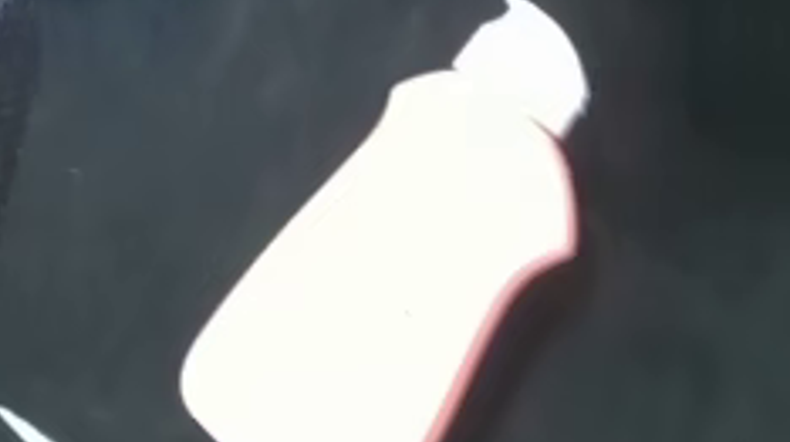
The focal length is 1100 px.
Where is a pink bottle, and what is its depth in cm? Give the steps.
Position in the image: (393, 305)
Edges: (326, 186), (497, 323)
Apparent size = √((497 − 326)² + (323 − 186)²) = 219 px
Actual size ≈ 4.7 cm
Depth = focal length × actual size / apparent size = 1100 × 4.7 / 219 = 23.6 cm
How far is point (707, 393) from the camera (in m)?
0.234
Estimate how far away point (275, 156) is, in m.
0.271
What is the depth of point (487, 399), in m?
0.246
